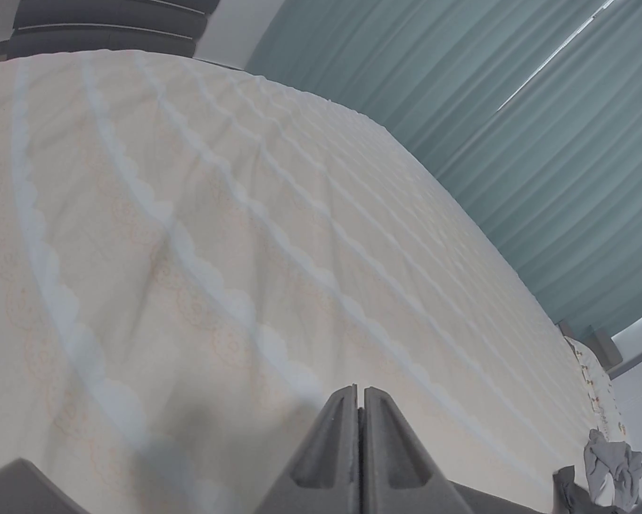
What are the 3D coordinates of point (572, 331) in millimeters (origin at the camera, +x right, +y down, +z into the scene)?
(1673, 494, 1079)

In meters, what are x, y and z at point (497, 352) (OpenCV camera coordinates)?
(0.263, 0.145, 0.295)

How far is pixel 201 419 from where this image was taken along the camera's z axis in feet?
0.307

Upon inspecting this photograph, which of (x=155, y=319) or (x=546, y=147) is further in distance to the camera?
(x=546, y=147)

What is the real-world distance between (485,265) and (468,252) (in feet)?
0.340

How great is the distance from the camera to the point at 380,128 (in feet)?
3.402

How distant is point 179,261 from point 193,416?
8.5 cm

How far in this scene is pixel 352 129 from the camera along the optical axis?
626mm

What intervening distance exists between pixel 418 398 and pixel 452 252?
1.192 ft

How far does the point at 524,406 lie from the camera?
0.247 m

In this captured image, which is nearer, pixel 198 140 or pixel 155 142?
pixel 155 142

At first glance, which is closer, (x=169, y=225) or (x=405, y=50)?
(x=169, y=225)

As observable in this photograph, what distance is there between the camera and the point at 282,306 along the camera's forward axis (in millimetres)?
158

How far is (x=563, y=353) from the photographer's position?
0.666 meters

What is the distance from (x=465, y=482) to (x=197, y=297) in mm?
238

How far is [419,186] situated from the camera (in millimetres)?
655

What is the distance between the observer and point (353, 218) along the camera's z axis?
0.960ft

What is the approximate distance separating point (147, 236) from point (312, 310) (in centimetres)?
11.6

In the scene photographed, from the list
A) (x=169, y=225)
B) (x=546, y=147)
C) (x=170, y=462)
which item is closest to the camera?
(x=170, y=462)

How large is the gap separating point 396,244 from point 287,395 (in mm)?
244

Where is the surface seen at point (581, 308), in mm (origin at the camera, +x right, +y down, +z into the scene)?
(1637, 315, 1005)

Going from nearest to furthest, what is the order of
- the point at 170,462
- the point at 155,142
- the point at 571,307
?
the point at 170,462, the point at 155,142, the point at 571,307

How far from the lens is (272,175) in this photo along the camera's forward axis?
0.250m
